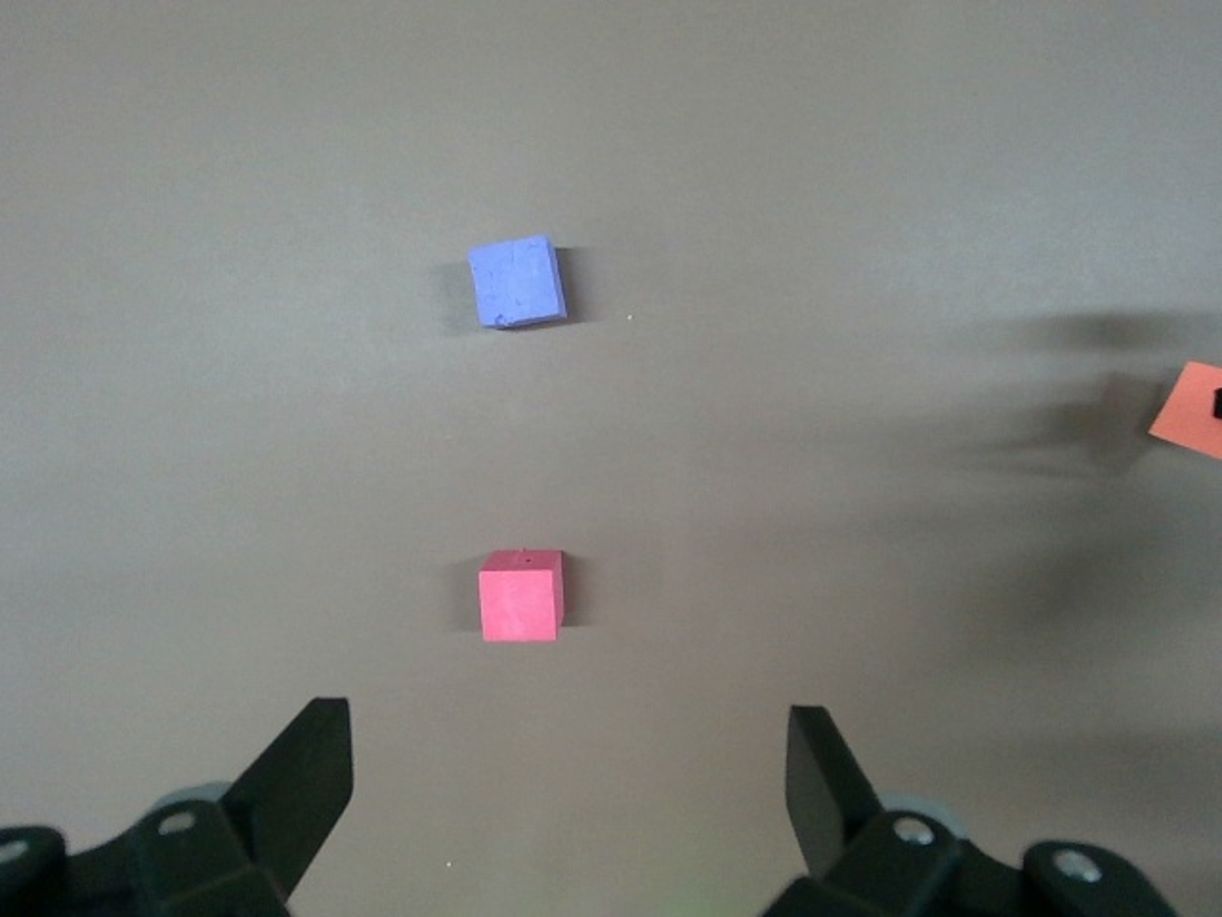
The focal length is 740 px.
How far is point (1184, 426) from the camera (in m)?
0.566
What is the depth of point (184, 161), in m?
0.606
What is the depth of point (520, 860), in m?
0.693
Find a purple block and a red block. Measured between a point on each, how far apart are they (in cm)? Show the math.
Purple block: at (518, 285), depth ~ 55.6 cm
Red block: at (520, 595), depth ~ 59.4 cm
Gap in the image plane ~ 23.9 cm
Depth gap = 59.4 - 55.6 = 3.8 cm
Total distance = sqrt(gap in the image plane**2 + depth gap**2) = sqrt(23.9**2 + 3.8**2) = 24.2 cm
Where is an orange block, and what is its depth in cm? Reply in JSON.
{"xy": [1188, 409], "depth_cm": 56.2}
